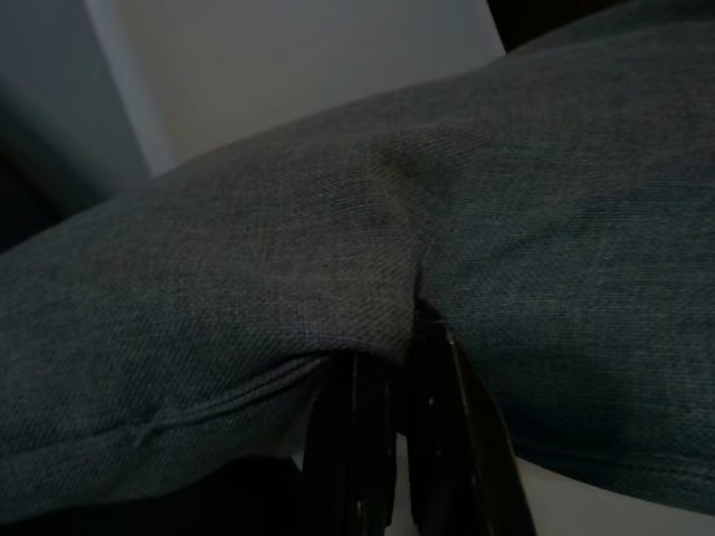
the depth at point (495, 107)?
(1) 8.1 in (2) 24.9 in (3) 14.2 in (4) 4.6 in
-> (4) 4.6 in
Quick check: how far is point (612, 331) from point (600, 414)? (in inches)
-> 0.6 in
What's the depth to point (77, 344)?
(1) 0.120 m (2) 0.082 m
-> (2) 0.082 m
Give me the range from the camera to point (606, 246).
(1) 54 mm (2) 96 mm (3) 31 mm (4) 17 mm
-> (2) 96 mm
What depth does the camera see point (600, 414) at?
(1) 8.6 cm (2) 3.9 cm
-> (1) 8.6 cm
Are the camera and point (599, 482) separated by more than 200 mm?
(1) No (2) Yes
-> (1) No
